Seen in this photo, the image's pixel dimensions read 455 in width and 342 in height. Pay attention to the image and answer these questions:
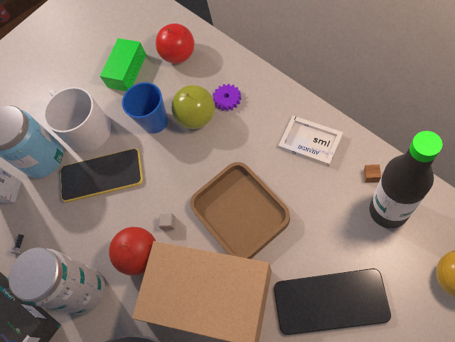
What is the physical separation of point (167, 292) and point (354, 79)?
770 mm

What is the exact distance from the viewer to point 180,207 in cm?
74.5

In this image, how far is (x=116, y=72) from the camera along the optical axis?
0.830 m

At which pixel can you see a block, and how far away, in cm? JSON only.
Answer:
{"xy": [123, 64], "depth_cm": 83.5}

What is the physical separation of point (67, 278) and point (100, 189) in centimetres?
21.3

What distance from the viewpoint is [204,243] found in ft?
2.344

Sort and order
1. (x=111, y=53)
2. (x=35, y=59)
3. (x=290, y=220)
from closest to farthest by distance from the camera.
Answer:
1. (x=290, y=220)
2. (x=111, y=53)
3. (x=35, y=59)

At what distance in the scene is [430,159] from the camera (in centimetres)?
48.4

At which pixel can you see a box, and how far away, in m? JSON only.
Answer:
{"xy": [204, 293], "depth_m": 0.620}

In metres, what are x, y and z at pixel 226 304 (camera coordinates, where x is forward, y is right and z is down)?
(0.610, -0.001, 0.183)

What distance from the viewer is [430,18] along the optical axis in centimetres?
81.0

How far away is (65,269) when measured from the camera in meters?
0.591

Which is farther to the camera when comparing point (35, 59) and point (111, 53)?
point (35, 59)

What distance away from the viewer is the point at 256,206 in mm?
723

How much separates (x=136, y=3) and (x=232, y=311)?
0.673m

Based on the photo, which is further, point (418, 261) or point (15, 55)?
point (15, 55)

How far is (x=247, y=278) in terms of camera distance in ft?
2.031

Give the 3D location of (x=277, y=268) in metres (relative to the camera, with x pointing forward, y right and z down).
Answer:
(0.681, 0.077, 0.150)

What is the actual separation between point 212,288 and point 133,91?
36.6 cm
